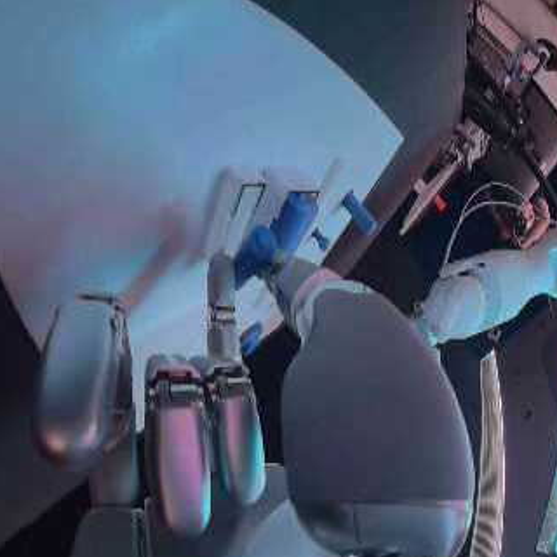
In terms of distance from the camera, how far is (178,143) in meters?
0.091

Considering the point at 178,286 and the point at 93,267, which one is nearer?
the point at 93,267

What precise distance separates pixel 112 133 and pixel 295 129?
104 mm

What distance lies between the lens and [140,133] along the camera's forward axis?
7.5cm

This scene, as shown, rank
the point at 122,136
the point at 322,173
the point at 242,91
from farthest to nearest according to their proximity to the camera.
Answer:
1. the point at 322,173
2. the point at 242,91
3. the point at 122,136

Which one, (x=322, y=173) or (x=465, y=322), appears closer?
(x=322, y=173)

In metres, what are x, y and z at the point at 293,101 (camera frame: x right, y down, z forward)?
(0.009, -0.081, 0.122)

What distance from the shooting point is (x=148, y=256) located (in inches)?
4.63

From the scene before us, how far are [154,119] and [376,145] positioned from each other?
23.5cm

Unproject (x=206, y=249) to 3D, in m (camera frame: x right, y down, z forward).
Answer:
(-0.048, -0.016, 0.153)

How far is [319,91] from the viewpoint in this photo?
0.128m

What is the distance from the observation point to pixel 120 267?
10.5cm

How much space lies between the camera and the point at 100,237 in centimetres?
8.6

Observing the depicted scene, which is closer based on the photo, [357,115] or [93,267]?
[93,267]

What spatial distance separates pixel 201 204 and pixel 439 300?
0.404m

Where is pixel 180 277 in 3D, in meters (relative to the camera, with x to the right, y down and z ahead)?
(-0.066, -0.002, 0.150)

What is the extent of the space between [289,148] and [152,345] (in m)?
0.159

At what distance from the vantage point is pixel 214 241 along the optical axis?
14.4 cm

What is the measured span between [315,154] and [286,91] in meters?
0.063

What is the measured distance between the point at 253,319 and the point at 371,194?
24.3cm

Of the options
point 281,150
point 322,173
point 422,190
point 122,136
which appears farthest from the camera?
point 422,190

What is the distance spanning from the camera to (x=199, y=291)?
0.586 ft

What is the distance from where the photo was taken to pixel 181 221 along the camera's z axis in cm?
12.2
